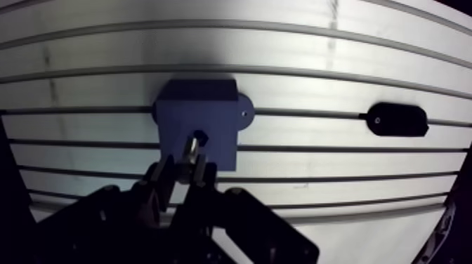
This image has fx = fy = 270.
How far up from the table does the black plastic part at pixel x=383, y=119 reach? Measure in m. Roughly 0.037 m.
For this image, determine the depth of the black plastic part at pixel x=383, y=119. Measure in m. Roughly 0.308 m.
